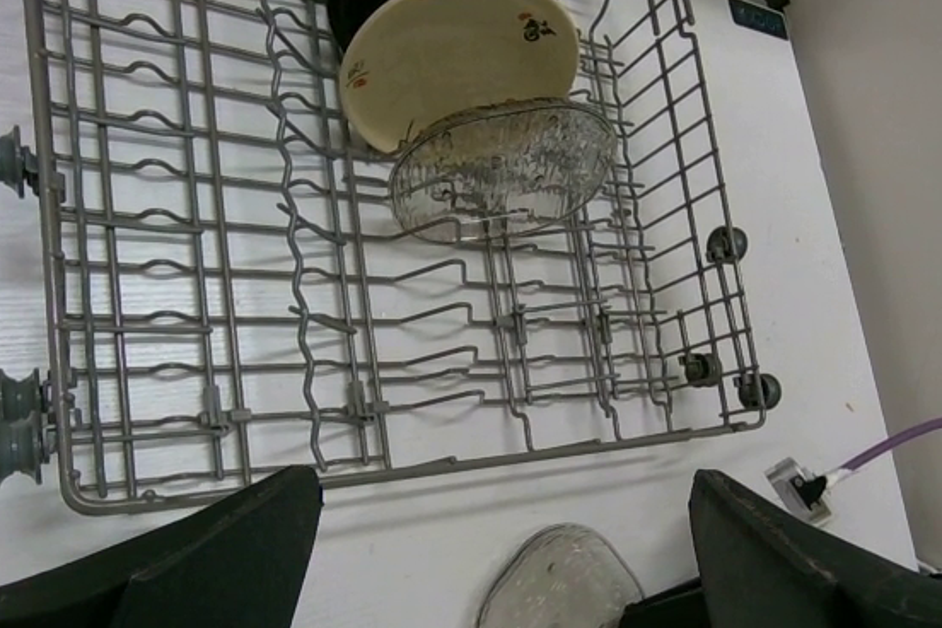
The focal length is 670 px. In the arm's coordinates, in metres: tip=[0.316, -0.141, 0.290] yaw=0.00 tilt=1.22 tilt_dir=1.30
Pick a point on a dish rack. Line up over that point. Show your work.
Dish rack: at (251, 325)
Spot straight below the gripper: (225, 535)
Gap right in the image ≈ 0.001 m
Gap up in the image ≈ 0.122 m
Image right, in the arm's axes = (cos(yaw), sin(yaw)) = (cos(0.00), sin(0.00)) = (1.000, 0.000)
Image up, in the arm's axes = (-sin(yaw), cos(yaw)) = (0.000, 1.000)
Move = gap right * image right + gap up * image up = 0.001 * (1.000, 0.000) + 0.122 * (0.000, 1.000) = (0.001, 0.122) m
Goal = tip + move = (0.316, -0.141) + (0.001, 0.122) = (0.317, -0.019) m
Distance to move = sqrt(0.001^2 + 0.122^2) = 0.122 m
Already lined up (within 0.02 m)? 0.122 >= 0.02, so no
